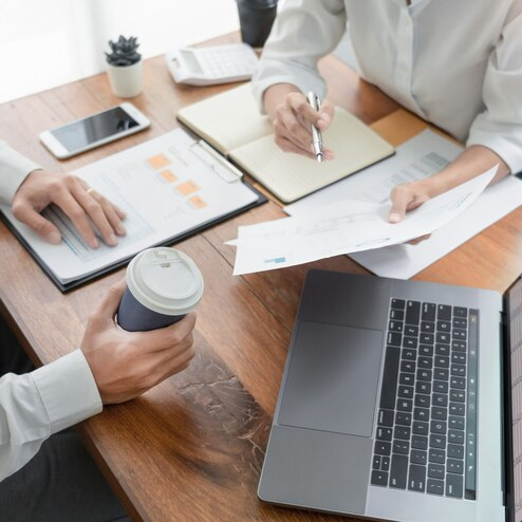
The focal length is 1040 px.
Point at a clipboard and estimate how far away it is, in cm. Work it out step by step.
Pixel: (162, 186)
Endpoints: (31, 254), (234, 167)
Apparent span = sqrt((234 - 31)^2 + (254 - 167)^2) = 221 px
Real span: about 27.7 cm
Distance from the camera = focal length * real span / apparent span = 1040 * 27.7 / 221 = 130.4 cm
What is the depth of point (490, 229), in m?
1.283
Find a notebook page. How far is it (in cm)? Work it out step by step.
Pixel: (306, 169)
Endpoints: (249, 173), (389, 144)
Apparent span = sqrt((389 - 249)^2 + (173 - 144)^2) = 143 px
Real span: about 18.5 cm
Distance from the camera = focal length * real span / apparent span = 1040 * 18.5 / 143 = 134.5 cm
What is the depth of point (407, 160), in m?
1.376
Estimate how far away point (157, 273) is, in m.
1.029
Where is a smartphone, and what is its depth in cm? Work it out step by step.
Pixel: (94, 131)
Endpoints: (45, 146), (144, 115)
Apparent span = sqrt((144 - 45)^2 + (146 - 115)^2) = 104 px
Real span: about 13.7 cm
Distance from the camera = focal length * real span / apparent span = 1040 * 13.7 / 104 = 137.0 cm
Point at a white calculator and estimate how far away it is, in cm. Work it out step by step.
Pixel: (211, 64)
Endpoints: (168, 67), (258, 61)
Apparent span = sqrt((258 - 168)^2 + (67 - 61)^2) = 90 px
Real span: about 13.0 cm
Distance from the camera = focal length * real span / apparent span = 1040 * 13.0 / 90 = 150.2 cm
